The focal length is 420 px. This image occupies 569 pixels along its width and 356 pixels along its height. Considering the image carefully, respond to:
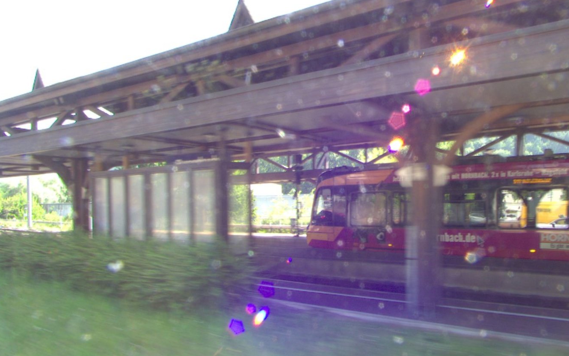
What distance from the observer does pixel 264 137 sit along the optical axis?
29.1 ft

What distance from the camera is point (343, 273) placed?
1295 centimetres

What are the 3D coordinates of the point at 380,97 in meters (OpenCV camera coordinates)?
(1.17, -0.93, 5.04)

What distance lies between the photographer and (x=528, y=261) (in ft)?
37.4

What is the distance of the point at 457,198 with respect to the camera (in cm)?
1547

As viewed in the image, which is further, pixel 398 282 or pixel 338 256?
pixel 338 256

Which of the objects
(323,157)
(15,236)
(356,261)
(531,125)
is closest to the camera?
(531,125)

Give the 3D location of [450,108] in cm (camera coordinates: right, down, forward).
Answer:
(242, -98, 597)

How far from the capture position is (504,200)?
1449 centimetres

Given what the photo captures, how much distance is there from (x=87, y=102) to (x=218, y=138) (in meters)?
5.25

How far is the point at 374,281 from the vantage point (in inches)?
476

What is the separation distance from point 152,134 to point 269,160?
17.6m

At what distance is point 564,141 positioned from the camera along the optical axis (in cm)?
1645

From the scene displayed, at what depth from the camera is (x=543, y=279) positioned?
9.57 meters

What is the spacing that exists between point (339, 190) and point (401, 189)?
2582mm

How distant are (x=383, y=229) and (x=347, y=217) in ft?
5.33

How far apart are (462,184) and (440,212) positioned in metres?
7.74

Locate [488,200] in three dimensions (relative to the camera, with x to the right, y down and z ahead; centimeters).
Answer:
(650, 67, 1278)

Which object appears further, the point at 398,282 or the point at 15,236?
the point at 398,282

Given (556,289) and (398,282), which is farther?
(398,282)

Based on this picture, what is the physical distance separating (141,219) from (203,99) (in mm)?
3106

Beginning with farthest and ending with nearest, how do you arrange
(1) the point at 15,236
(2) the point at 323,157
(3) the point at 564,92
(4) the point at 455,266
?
1. (2) the point at 323,157
2. (4) the point at 455,266
3. (1) the point at 15,236
4. (3) the point at 564,92

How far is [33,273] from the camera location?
318 inches
